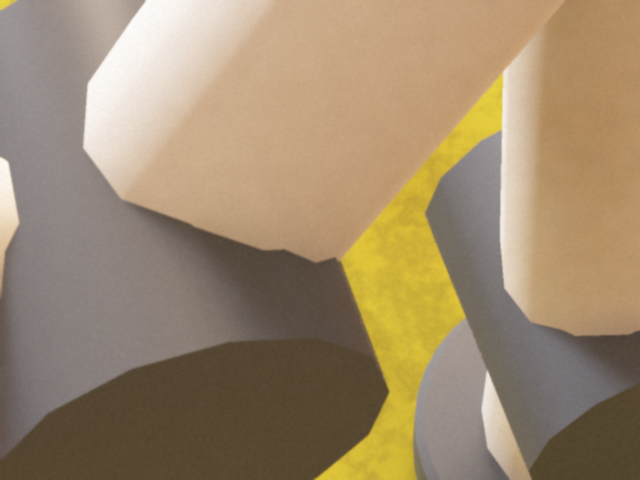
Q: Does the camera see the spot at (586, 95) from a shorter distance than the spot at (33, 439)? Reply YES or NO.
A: NO
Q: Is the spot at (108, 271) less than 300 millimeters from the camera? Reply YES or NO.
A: NO
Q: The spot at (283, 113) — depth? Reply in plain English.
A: That's 454 millimeters.
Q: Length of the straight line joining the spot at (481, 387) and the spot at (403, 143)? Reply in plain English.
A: ~383 millimeters
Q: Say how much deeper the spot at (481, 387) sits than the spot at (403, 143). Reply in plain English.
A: About 369 millimeters.
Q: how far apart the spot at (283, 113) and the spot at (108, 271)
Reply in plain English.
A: Somewhere around 58 millimeters.
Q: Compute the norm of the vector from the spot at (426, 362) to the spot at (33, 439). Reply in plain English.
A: Looks like 435 millimeters.
